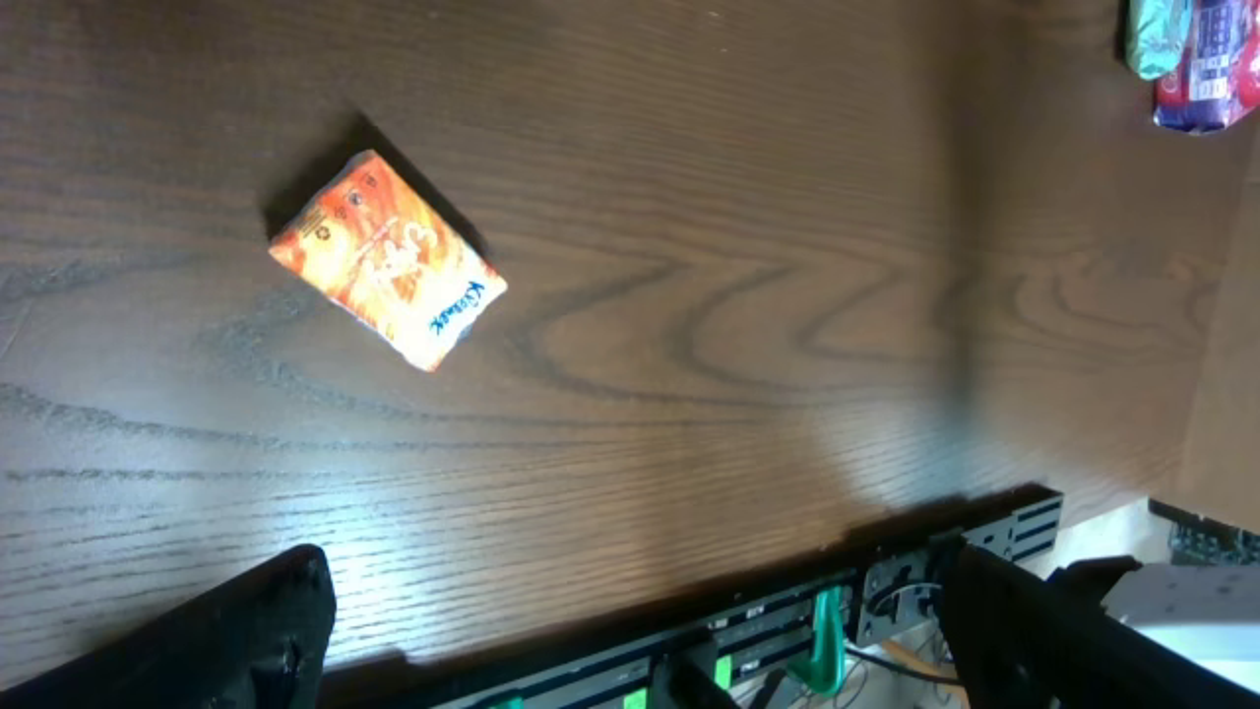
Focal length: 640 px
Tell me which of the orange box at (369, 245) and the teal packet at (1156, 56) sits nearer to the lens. orange box
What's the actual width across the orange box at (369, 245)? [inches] 1.9
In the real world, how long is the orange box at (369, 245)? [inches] 2.9
